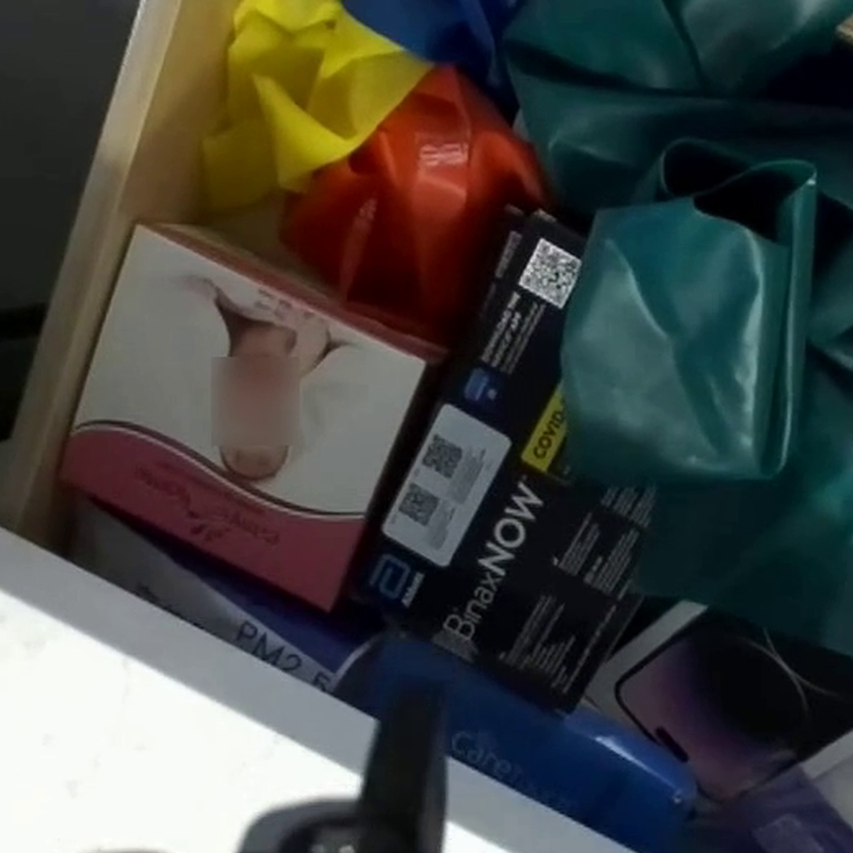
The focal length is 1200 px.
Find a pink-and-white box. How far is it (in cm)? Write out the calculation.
Position in the image: (249, 395)
Endpoints: (95, 348), (385, 472)
Size in the image = √((385 − 95)² + (472 − 348)²) = 315 px
True size ≈ 13.7 cm
Distance = focal length × true size / size in the image = 1200 × 13.7 / 315 = 52.2 cm
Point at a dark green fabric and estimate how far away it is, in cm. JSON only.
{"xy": [839, 264], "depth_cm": 43.8}
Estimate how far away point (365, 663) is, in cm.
52.9
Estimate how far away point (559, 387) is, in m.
0.474
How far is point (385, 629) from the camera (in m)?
0.533
